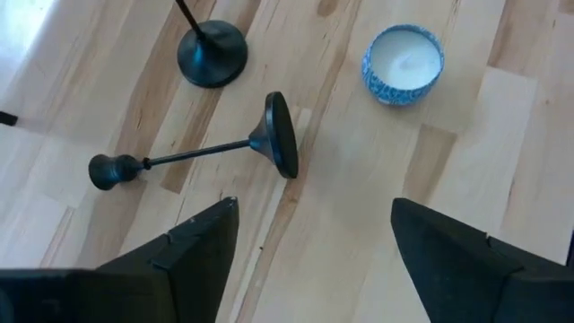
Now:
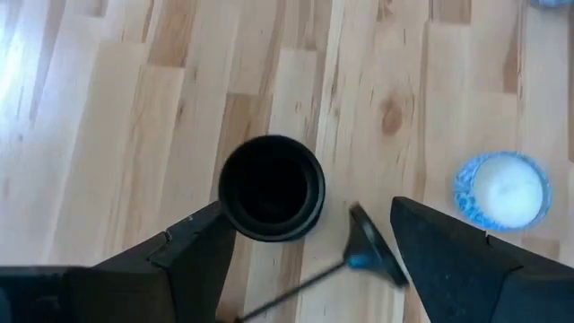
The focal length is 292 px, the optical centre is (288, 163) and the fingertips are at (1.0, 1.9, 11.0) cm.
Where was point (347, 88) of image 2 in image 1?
out of view
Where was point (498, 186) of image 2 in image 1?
[399, 61]
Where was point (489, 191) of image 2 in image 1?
[390, 66]
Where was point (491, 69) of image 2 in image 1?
out of view
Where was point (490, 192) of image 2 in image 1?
[390, 67]
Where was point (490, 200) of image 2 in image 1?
[390, 74]
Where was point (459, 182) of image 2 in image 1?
[365, 60]
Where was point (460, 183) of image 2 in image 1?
[365, 61]
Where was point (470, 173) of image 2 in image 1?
[370, 50]
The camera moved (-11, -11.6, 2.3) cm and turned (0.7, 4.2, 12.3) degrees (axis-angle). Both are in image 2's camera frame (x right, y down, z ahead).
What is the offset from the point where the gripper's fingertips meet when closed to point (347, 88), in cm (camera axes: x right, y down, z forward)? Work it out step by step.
In image 1: out of view, so can't triangulate
Estimated depth ≈ 27.0 cm
Right of the camera = (x − centre x) × depth ÷ focal length = (347 − 288) × 27.0 ÷ 292 = 5.5 cm
Down from the camera = (y − centre y) × depth ÷ focal length = (88 − 163) × 27.0 ÷ 292 = -6.9 cm
Offset = (right, down, depth) − fingertips = (5.5, -6.9, 27.0) − (1.0, 1.9, 11.0) = (4.5, -8.8, 16.0) cm
Between the fingers? no
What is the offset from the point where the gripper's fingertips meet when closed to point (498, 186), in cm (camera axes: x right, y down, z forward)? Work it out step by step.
In image 1: (399, 61)
Lens distortion: small
Corrected for the turn = (399, 61) rotated by (-0.7, -4.2, -12.3) degrees = (352, 49)
Parallax in x = 352 − 498 = -146 px
Pixels from centre = 352 − 288 = 64 px
Depth = (focal length × move right − pixels from centre × move ahead) ÷ parallax = (292 × (-11) − 64 × 2.3) ÷ (-146) = (-3212 − 147.2) ÷ (-146) = -3359.2 ÷ (-146) = 23.0 cm
Right of the camera ≈ 16.7 cm
Down from the camera ≈ 1.8 cm
Offset = (right, down, depth) − fingertips = (16.7, 1.8, 23.0) − (1.0, 1.9, 11.0) = (15.7, -0.1, 12.0) cm
Between the fingers? no
